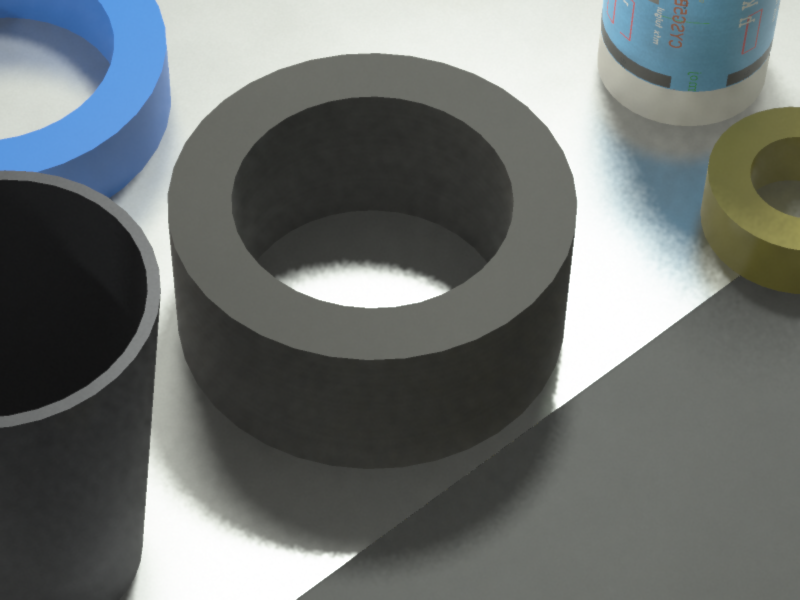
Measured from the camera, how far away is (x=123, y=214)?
55.7cm

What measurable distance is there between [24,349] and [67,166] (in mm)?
91

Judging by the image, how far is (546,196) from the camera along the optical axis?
0.639m

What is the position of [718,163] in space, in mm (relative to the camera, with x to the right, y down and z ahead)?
(92, -40, 687)

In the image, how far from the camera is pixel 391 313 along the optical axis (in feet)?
2.010

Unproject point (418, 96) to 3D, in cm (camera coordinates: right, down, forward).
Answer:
(0.5, -5.7, 66.2)

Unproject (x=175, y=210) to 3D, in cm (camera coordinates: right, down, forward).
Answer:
(-6.0, -2.4, 63.4)

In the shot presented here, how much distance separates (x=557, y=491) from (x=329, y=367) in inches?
2.97

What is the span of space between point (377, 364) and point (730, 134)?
0.496ft

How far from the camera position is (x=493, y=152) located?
65.1 cm

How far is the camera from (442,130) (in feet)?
2.181

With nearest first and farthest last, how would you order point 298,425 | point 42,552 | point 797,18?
point 42,552, point 298,425, point 797,18

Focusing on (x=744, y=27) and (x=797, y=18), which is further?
(x=797, y=18)

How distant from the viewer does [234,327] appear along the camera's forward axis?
61.3cm

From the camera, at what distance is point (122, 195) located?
2.302 feet

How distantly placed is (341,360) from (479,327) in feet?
0.121

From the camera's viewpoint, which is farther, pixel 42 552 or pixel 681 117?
pixel 681 117

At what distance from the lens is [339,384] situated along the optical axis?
0.612 m

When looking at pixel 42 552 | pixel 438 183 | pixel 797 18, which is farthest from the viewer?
pixel 797 18

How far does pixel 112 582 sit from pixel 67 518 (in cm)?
4.7

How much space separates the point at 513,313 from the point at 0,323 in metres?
0.131

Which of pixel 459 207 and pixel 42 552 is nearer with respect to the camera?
pixel 42 552

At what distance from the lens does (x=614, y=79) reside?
2.377 feet
